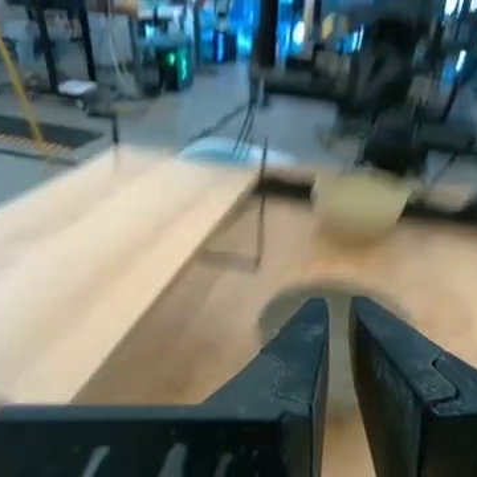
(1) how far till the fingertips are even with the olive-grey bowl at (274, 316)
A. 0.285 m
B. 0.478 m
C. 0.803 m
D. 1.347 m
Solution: A
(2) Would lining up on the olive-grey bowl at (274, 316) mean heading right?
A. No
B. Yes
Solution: A
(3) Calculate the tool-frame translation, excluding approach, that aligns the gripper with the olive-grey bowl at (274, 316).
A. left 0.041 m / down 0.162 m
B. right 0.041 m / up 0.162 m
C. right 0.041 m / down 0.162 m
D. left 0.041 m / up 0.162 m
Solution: A
